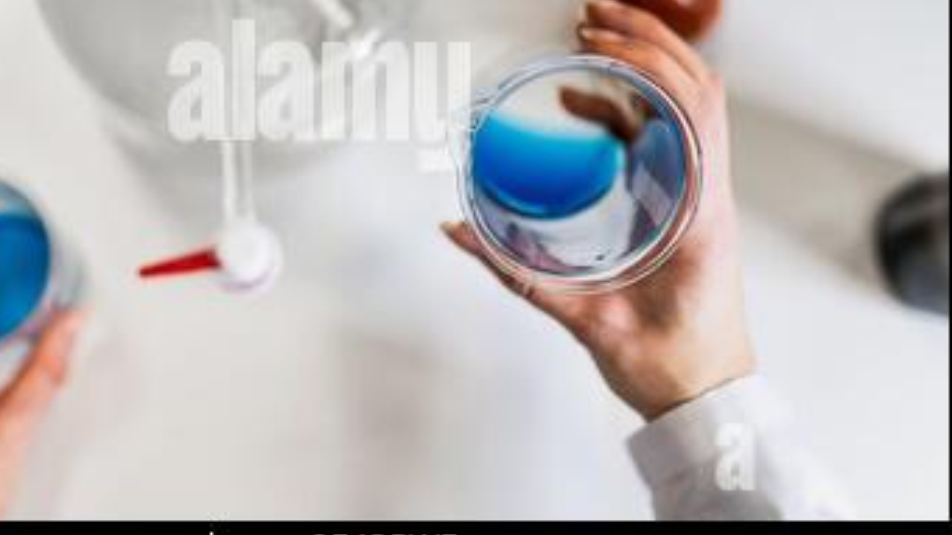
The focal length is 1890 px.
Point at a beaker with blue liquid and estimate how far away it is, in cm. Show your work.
Location: (578, 175)
Edge pixels: (455, 141), (695, 205)
Apparent size = √((695 − 455)² + (205 − 141)²) = 248 px
Actual size ≈ 9.0 cm
Depth = focal length × actual size ÷ apparent size = 1890 × 9.0 ÷ 248 = 68.6 cm
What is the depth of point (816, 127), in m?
0.779
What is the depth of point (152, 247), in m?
0.765
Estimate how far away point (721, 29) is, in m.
0.785
